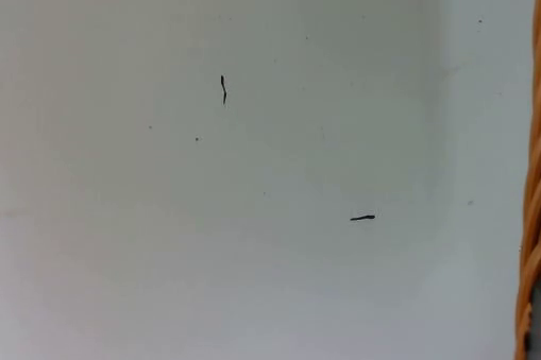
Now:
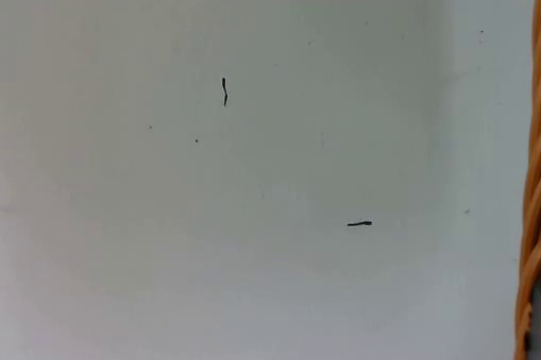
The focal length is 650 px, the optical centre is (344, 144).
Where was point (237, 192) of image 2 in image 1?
[239, 189]
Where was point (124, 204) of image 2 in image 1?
[127, 203]
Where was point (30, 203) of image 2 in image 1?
[34, 205]
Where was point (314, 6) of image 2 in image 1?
[311, 2]
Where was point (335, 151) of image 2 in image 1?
[335, 146]
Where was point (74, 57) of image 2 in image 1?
[74, 59]
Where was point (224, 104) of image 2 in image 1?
[224, 102]
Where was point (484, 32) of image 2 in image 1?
[481, 23]
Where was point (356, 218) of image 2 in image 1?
[359, 212]
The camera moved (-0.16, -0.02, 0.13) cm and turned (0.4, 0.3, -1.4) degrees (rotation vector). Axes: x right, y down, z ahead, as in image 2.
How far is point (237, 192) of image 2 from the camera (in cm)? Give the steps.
In image 1: (239, 189)
Lens distortion: small
Without the rotation = (239, 189) rotated by (-0.4, -0.3, 1.4) degrees = (234, 191)
Shift in x = 234 - 237 = -3 px, too small to triangulate
Depth: about 32.3 cm
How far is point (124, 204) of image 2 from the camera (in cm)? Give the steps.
In image 1: (127, 203)
Lens distortion: small
Without the rotation = (127, 203) rotated by (-0.4, -0.3, 1.4) degrees = (122, 202)
Shift in x = 122 - 124 = -2 px, too small to triangulate
Depth: about 30.4 cm
